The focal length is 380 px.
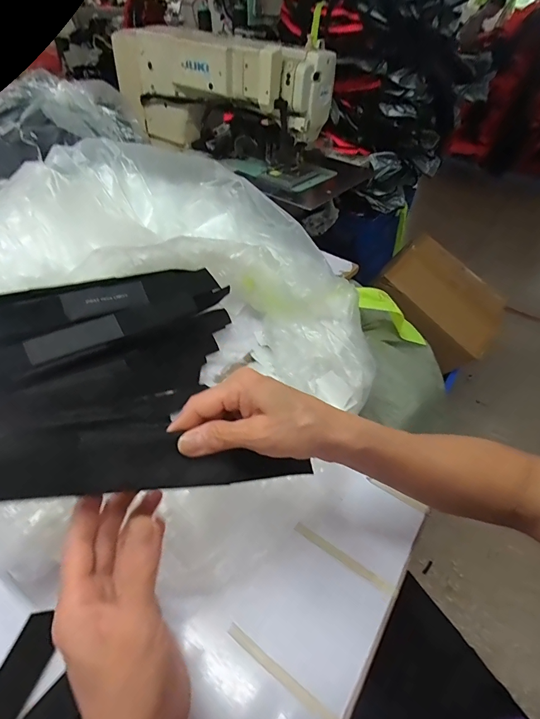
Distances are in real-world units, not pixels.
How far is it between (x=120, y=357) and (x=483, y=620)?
1.17m

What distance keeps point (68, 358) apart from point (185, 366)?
14.1cm

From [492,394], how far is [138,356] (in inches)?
70.40

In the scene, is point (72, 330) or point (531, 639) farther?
point (531, 639)

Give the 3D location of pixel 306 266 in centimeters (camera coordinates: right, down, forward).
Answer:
(5.8, -14.8, 60.5)

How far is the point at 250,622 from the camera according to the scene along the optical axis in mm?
356

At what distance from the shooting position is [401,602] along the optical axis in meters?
0.42

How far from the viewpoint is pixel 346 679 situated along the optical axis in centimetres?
33.7

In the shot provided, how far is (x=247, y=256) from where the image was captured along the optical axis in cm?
57.8

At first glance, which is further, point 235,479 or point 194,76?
point 194,76

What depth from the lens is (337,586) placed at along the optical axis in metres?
0.39

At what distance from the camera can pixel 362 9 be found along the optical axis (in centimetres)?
119.6

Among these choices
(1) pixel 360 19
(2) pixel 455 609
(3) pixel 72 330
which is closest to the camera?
(3) pixel 72 330

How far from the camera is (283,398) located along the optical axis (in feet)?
0.88

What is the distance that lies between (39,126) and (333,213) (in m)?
0.71

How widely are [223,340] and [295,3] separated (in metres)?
1.40

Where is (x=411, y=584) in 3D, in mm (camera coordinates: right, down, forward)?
(179, 285, 479)

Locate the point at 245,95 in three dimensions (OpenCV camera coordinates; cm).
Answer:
(-5.5, -60.4, 86.6)

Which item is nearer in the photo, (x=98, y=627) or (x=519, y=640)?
(x=98, y=627)

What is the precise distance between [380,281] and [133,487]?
3.567 feet

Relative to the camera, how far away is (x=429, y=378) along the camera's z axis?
2.282 ft

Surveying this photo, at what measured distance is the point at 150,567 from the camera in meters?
0.21

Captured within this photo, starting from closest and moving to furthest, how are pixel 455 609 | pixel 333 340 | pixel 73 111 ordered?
pixel 333 340, pixel 73 111, pixel 455 609
